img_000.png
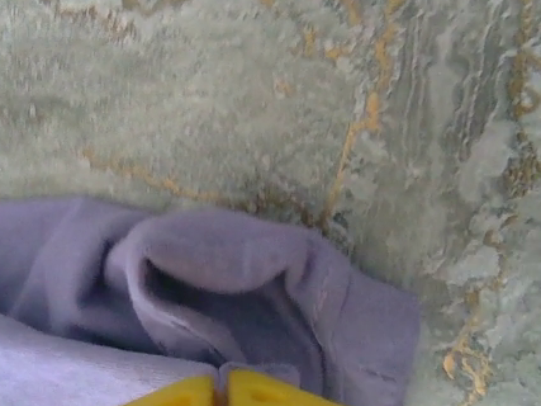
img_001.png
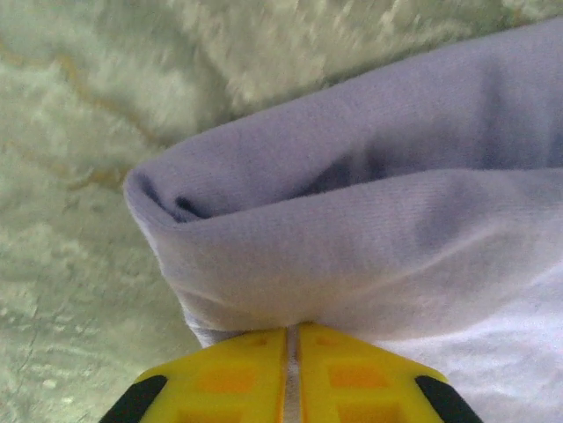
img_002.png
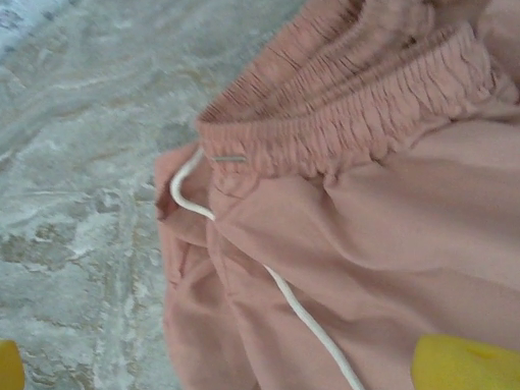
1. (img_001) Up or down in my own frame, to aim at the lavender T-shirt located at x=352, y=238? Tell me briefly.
Should be up.
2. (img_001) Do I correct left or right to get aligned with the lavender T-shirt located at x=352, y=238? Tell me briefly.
Right, no doubt.
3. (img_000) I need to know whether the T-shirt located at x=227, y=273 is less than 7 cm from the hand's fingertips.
yes
